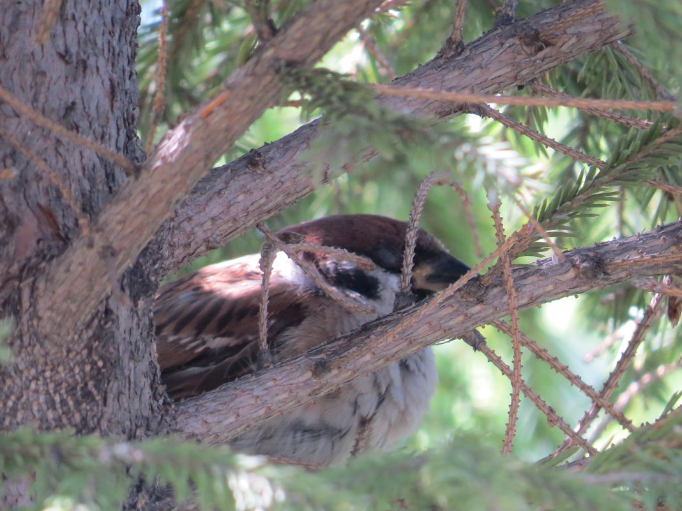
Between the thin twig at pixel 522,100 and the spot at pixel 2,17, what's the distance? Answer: Approximately 6.2in.
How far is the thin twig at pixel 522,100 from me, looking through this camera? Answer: About 11.3in from the camera.
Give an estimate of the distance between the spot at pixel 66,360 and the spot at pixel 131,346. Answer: Roughly 0.8in.
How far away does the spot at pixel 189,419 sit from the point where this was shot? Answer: Roughly 13.9in.
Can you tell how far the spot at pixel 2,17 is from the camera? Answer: It's roughly 13.0in from the lens.
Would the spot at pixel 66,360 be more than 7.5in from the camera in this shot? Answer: yes
